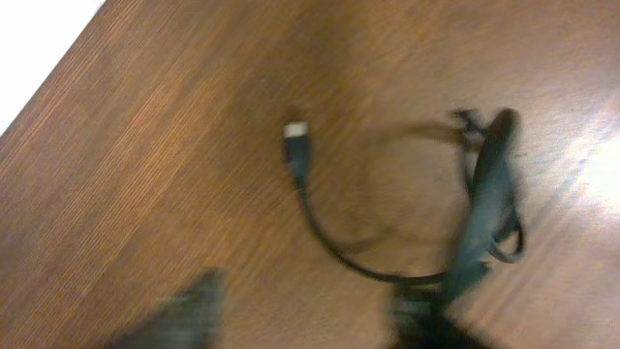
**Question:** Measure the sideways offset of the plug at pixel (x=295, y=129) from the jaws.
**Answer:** 11 mm left

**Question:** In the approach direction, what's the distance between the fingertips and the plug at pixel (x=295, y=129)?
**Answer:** roughly 174 mm

